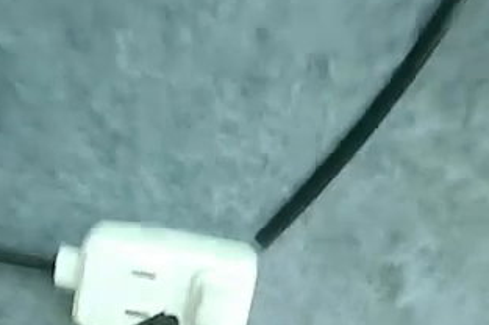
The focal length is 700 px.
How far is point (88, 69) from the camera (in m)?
0.194
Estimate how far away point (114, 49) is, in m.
0.192
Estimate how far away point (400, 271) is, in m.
0.210
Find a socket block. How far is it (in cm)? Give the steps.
Location: (161, 283)
Edges: (55, 280), (248, 319)
Apparent span = √((248 − 55)² + (319 − 280)²) = 197 px
Actual span ≈ 5.8 cm
Depth = focal length × actual span / apparent span = 700 × 5.8 / 197 = 20.6 cm
